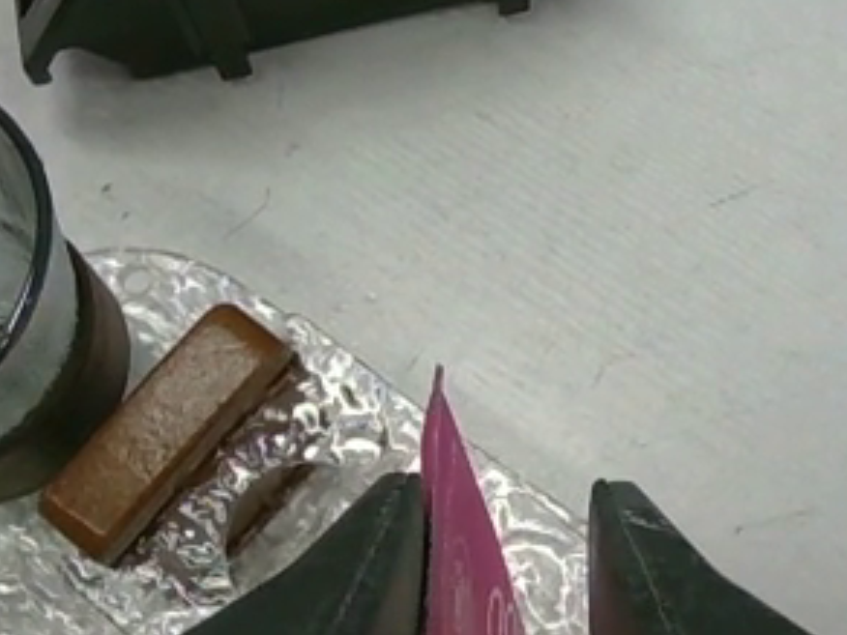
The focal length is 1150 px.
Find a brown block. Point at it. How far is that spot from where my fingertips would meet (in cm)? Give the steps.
Where the fingertips would meet: pixel (502, 508), depth: about 14.9 cm
Brown block: pixel (166, 433), depth: about 23.4 cm
Ahead = object depth - fingertip depth = 23.4 - 14.9 = 8.5 cm
Right of the fingertips: about -7.0 cm
Down from the fingertips: about -0.5 cm
Straight-line distance = sqrt(ahead^2 + right^2 + down^2) = sqrt(8.5^2 + (-7.0)^2 + (-0.5)^2) = 11.0 cm
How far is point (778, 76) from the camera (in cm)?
36.0
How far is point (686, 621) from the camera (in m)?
0.094
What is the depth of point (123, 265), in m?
0.334
